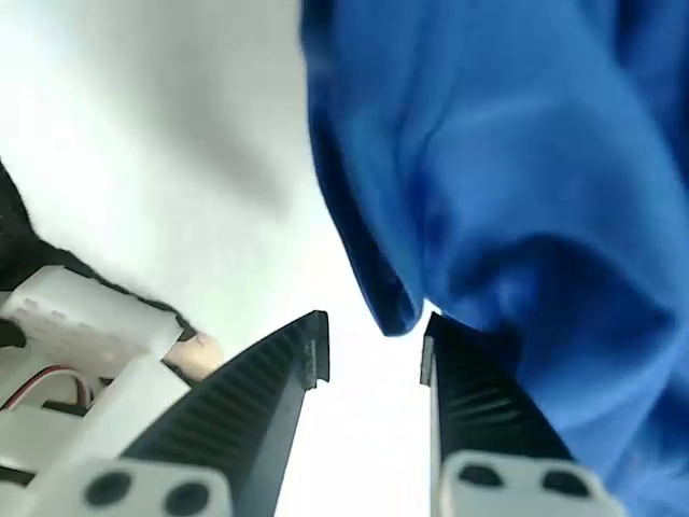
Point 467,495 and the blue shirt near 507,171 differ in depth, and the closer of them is point 467,495.
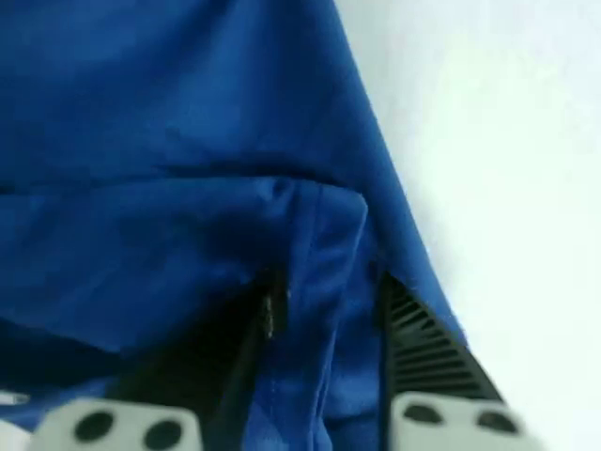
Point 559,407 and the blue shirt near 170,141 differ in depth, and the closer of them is the blue shirt near 170,141.
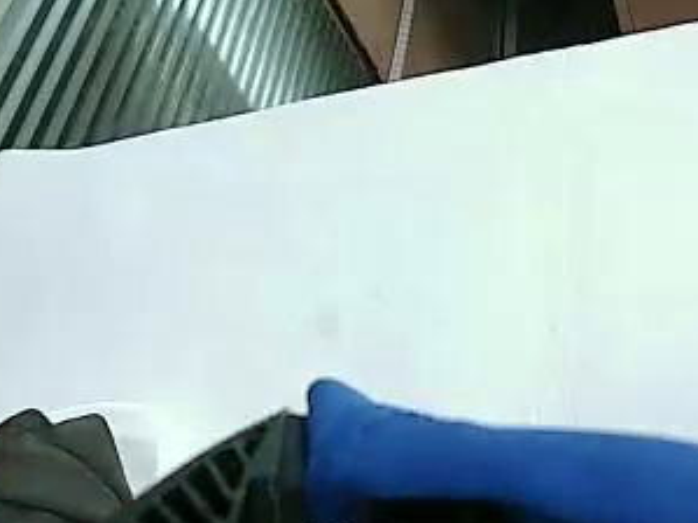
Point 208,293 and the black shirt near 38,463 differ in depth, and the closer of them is the black shirt near 38,463.
